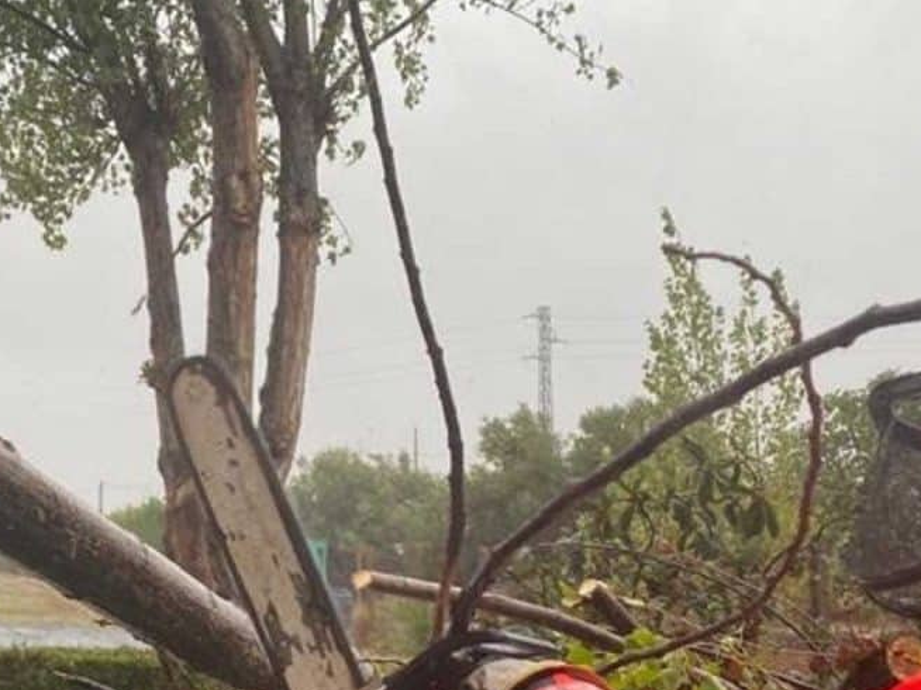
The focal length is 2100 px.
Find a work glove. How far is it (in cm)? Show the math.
Position in the image: (509, 670)
Endpoints: (464, 683), (585, 668)
Span in the image = sqrt((585 - 464)^2 + (683 - 668)^2) = 122 px
Actual span: about 11.7 cm
Depth = focal length * actual span / span in the image = 2100 * 11.7 / 122 = 201.4 cm
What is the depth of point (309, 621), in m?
2.257
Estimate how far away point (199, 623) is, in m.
2.317
